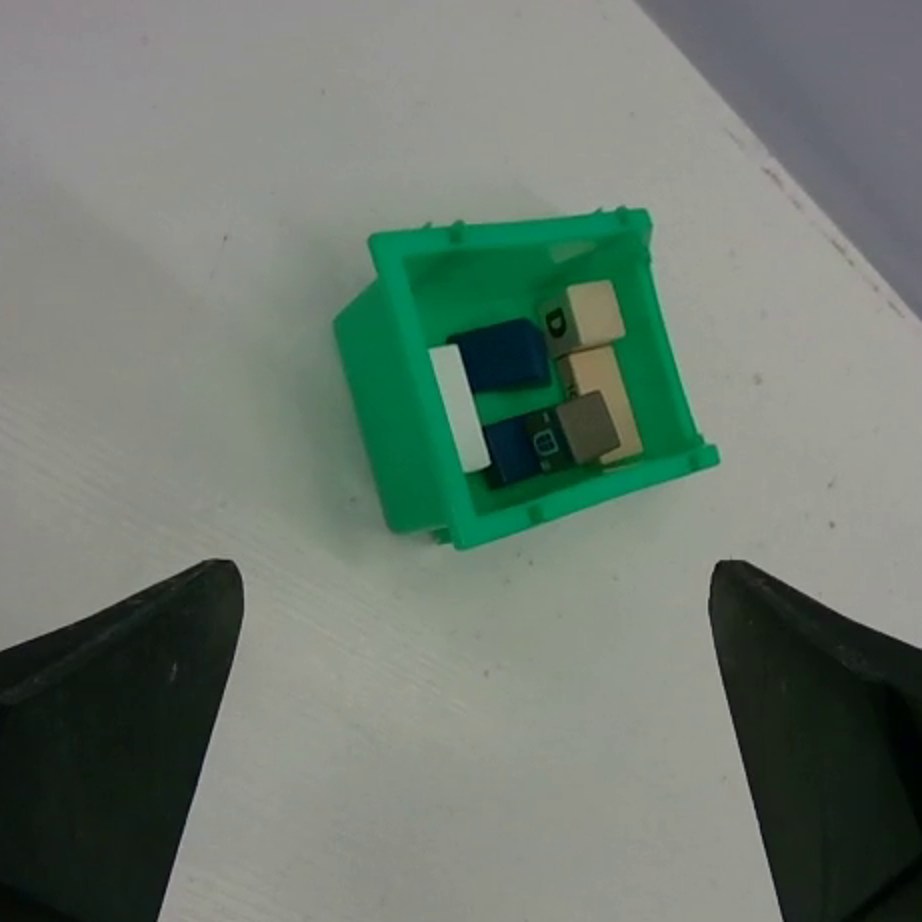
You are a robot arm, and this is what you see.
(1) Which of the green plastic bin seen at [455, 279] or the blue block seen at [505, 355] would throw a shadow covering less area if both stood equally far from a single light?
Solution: the blue block
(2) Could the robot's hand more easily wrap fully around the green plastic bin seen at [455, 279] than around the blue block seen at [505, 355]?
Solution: no
